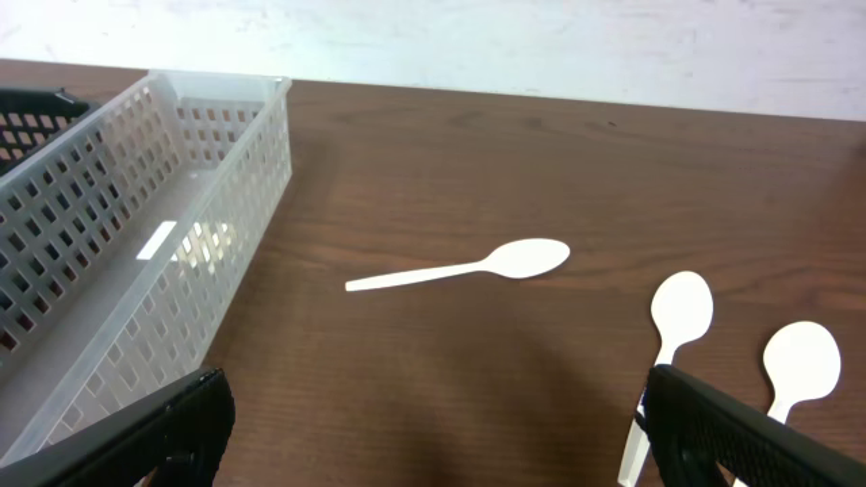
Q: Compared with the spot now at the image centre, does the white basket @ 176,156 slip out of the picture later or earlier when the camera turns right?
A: Earlier.
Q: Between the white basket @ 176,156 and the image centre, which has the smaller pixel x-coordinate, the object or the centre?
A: The object.
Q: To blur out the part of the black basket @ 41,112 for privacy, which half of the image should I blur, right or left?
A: Left.
